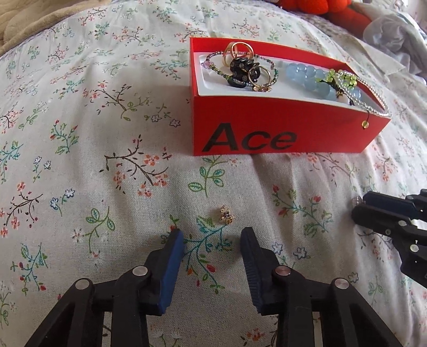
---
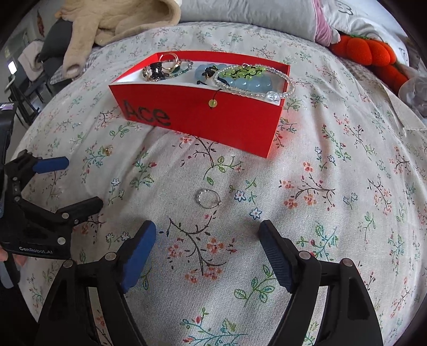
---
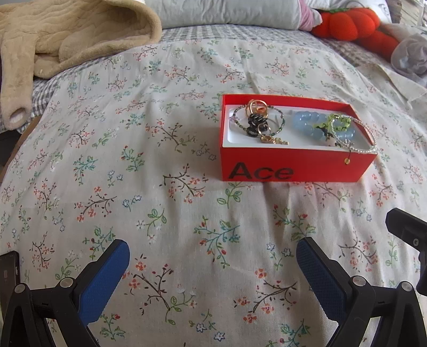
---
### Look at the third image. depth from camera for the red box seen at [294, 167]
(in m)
About 0.195 m from the camera.

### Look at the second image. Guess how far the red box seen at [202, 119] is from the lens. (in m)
Depth: 0.132 m.

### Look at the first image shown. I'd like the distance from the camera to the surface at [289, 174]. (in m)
Roughly 0.146 m from the viewpoint.

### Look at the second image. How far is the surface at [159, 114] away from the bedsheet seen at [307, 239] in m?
Close to 0.174 m.

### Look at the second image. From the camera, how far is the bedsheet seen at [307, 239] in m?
Approximately 0.103 m.

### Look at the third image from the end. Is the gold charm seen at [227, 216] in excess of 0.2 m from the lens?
no

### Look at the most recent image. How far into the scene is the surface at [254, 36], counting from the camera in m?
It's roughly 0.441 m from the lens.

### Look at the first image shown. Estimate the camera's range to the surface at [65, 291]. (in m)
Roughly 0.086 m from the viewpoint.

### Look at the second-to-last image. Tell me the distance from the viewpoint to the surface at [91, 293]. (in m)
I'd estimate 0.085 m.

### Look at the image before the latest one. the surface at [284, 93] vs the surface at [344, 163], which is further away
I'd go with the surface at [344, 163].

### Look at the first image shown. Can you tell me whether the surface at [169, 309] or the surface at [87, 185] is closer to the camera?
It looks like the surface at [169, 309] is nearer.

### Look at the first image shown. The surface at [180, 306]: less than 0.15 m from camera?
yes

